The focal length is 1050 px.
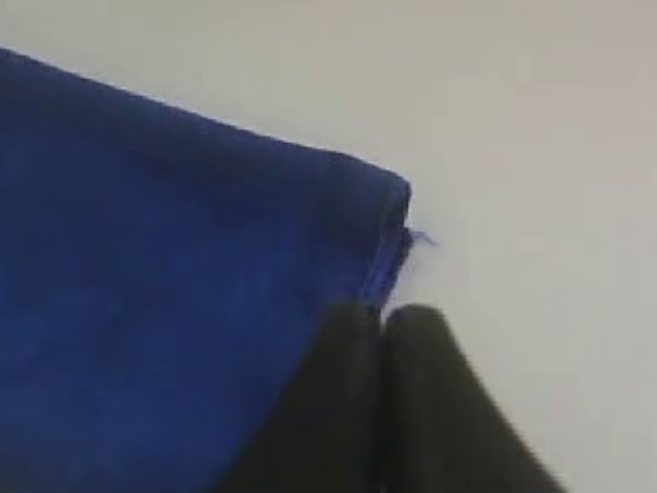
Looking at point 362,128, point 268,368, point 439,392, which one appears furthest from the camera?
point 362,128

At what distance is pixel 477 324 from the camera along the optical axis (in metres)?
0.420

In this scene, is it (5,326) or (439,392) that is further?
(5,326)

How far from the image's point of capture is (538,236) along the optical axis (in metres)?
0.451

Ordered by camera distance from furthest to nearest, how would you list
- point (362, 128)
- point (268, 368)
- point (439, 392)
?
point (362, 128), point (268, 368), point (439, 392)

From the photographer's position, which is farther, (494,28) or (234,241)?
(494,28)

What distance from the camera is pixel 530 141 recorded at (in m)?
0.489

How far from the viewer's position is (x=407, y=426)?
3.64 inches

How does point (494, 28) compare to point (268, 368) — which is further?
point (494, 28)

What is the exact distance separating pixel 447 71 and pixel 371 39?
1.72 inches

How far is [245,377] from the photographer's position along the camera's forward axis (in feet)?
1.256

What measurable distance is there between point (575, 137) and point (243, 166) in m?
0.164

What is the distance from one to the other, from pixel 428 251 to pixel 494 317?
0.133ft

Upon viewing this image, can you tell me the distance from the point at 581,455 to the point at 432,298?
0.271 feet

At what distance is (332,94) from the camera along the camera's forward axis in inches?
19.67

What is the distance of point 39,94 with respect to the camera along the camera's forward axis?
458 mm

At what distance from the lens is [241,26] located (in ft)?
1.730

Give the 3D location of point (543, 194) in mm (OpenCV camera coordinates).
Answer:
(96, -23, 467)

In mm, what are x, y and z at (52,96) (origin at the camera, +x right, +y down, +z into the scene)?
(-120, -65, 458)

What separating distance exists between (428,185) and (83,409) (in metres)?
0.177

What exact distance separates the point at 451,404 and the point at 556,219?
0.375 metres

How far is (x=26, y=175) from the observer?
439 mm

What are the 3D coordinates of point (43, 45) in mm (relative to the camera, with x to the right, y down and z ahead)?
(-138, -97, 508)
